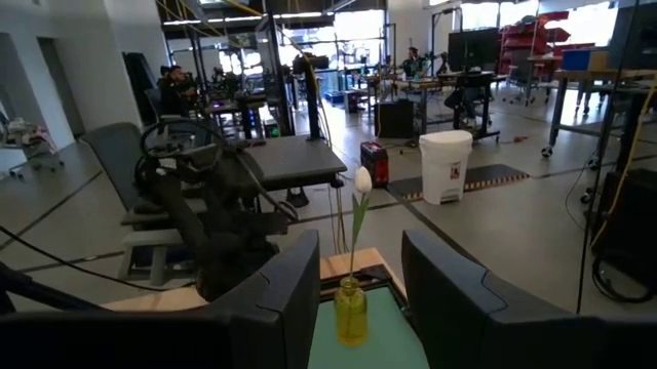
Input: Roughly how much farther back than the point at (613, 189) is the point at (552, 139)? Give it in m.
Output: 2.05m
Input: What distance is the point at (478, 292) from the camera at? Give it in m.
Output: 0.06m
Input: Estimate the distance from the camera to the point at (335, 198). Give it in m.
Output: 3.38m
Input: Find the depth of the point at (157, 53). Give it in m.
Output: 5.23m
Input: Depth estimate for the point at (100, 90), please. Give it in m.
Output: 5.25m
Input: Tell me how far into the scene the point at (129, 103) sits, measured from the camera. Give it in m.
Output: 5.30m
